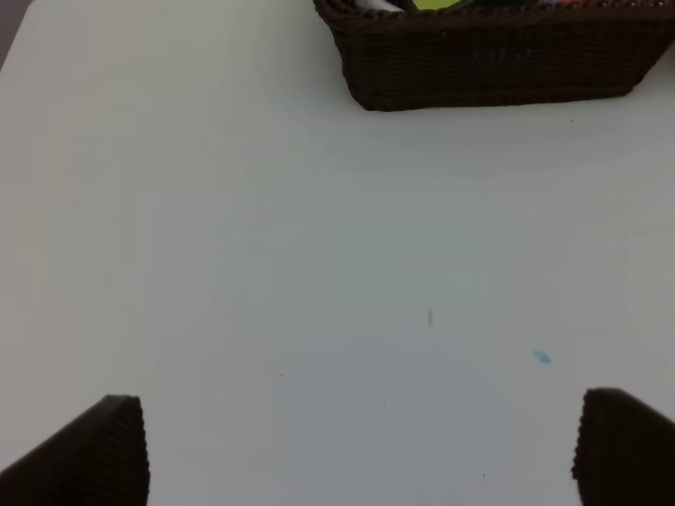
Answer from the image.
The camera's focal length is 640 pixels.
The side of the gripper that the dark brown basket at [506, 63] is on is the right.
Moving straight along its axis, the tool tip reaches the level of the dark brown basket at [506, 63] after 41.9 centimeters.
